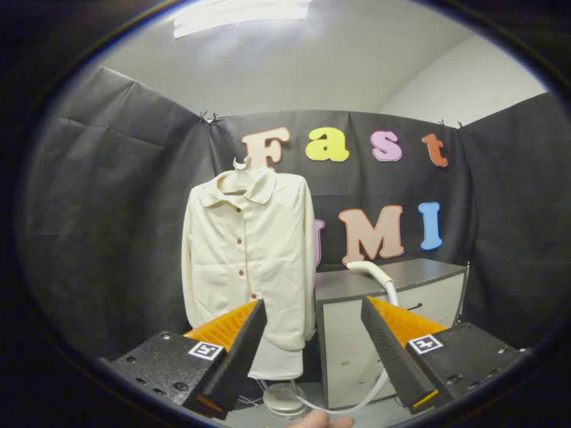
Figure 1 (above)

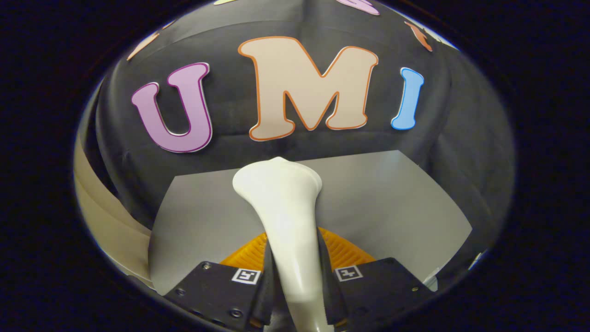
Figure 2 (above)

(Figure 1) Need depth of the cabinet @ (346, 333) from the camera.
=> It's roughly 43.6cm from the lens.
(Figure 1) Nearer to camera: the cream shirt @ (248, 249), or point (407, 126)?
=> The cream shirt @ (248, 249) is closer to the camera.
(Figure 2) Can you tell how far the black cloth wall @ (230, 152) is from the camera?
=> About 41.1cm.
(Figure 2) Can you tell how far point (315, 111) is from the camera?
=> Around 36.9cm.
